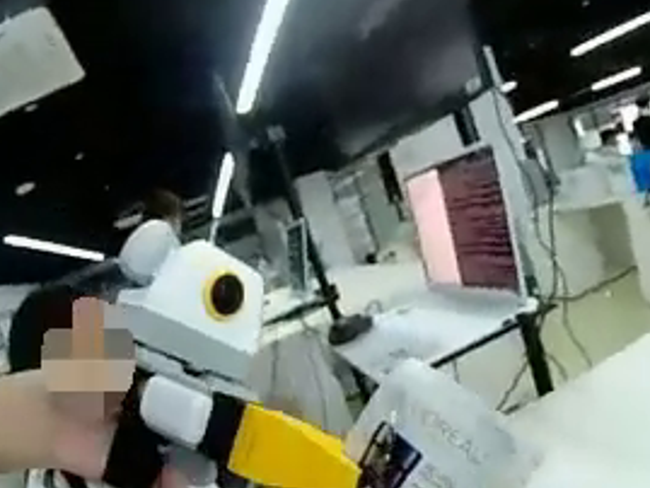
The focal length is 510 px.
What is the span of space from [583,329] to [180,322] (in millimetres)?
3091

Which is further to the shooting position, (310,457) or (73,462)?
(73,462)

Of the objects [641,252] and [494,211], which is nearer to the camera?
[494,211]

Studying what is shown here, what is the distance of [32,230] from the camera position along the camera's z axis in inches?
204.20

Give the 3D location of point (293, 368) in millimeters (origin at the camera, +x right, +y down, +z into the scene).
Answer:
(-123, 461, 1868)

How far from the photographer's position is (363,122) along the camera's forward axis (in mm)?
947

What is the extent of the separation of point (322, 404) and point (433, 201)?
1156mm

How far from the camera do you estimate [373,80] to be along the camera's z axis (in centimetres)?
85.1

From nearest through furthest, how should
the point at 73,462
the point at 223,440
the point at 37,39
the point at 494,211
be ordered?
1. the point at 223,440
2. the point at 73,462
3. the point at 494,211
4. the point at 37,39

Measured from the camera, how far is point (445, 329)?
75.9cm

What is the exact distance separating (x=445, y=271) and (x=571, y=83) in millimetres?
4924

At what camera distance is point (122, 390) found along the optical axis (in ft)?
0.774

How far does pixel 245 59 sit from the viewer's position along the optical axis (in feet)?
12.894

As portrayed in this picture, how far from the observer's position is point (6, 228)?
5055mm

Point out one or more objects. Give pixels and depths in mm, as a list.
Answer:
- sachet (431, 474): 140 mm

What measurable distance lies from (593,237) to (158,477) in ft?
12.635

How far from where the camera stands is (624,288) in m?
3.272

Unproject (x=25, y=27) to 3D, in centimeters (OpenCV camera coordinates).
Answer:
(-146.3, -104.9, 197.4)
